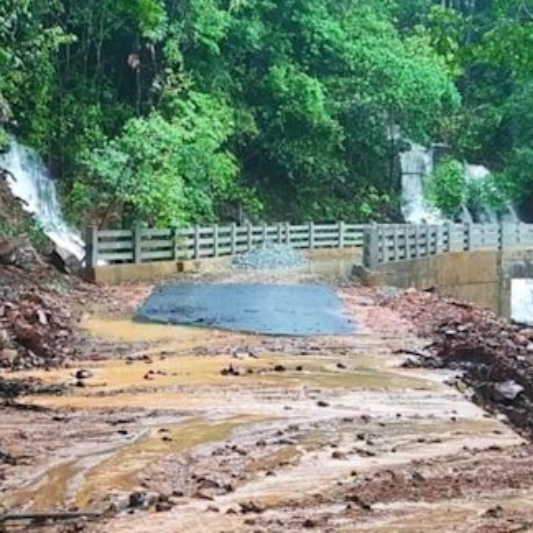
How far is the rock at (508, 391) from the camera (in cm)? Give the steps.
Endpoints: (493, 388), (524, 388)
Actual span ≈ 27.7 cm
Span in pixels = 524 - 493 = 31 px
Focal length ≈ 940 px
Depth = focal length × actual span / span in pixels = 940 × 27.7 / 31 = 839.9 cm
